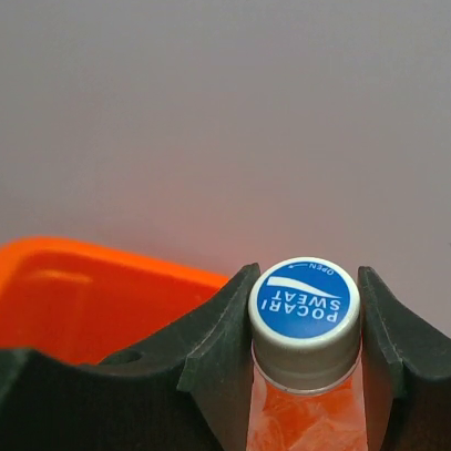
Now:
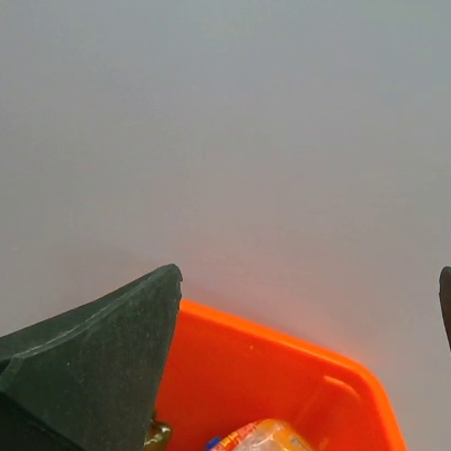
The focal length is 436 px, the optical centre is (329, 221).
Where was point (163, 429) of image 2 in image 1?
hidden
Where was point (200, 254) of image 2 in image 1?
[122, 193]
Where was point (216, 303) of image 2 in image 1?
[149, 251]
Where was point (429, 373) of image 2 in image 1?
hidden
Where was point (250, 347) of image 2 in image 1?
[197, 297]
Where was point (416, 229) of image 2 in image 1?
[379, 146]
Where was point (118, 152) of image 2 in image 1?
out of view
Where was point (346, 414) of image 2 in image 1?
hidden
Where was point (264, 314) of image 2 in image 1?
[209, 258]
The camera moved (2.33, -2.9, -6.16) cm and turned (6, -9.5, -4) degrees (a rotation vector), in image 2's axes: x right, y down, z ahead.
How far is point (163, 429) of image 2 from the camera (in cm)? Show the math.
In image 1: hidden, so can't triangulate
Estimated depth ≈ 42.7 cm
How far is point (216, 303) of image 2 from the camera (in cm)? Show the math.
In image 1: (149, 251)
Lens distortion: small
Corrected for the turn = (149, 251) rotated by (-6, 9.5, 4) degrees = (224, 285)
Parallax in y = 285 − 303 = -18 px
Pixels from centre = 285 − 221 = 64 px
Depth = (focal length × move down − pixels from centre × move ahead) ÷ parallax = (436 × (-2.9) − 64 × (-6.16)) ÷ (-18) = (-1264.4 − (-394.24)) ÷ (-18) = -870.16 ÷ (-18) = 48.3 cm
